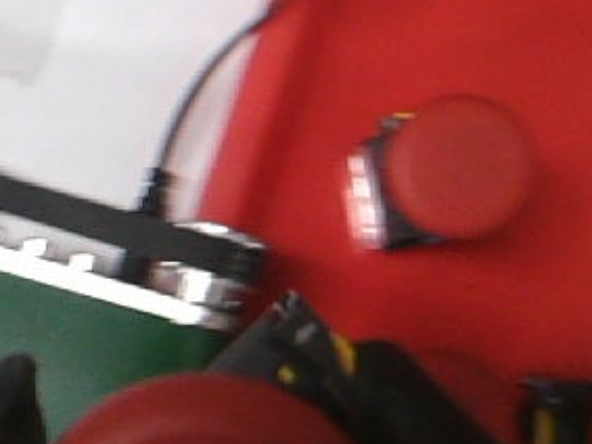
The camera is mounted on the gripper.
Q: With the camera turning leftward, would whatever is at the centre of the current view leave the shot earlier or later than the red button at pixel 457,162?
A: later
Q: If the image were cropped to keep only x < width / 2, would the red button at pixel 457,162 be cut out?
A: yes
